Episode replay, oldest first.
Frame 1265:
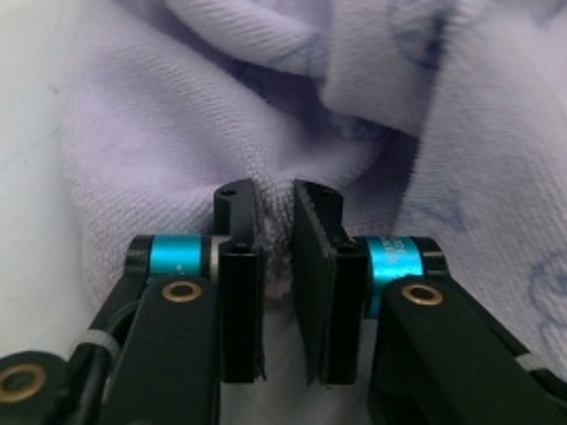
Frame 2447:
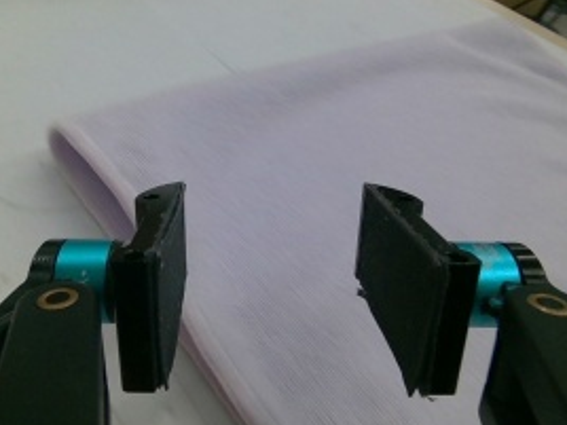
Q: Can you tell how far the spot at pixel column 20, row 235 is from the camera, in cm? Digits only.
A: 15.2
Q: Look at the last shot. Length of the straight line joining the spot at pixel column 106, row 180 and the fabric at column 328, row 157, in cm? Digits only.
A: 10.9
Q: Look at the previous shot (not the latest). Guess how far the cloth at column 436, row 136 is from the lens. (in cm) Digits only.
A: 9.4
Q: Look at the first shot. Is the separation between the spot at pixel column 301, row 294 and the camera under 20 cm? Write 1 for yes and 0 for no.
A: 1
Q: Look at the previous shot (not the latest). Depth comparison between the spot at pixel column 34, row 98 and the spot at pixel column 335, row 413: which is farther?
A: spot at pixel column 34, row 98
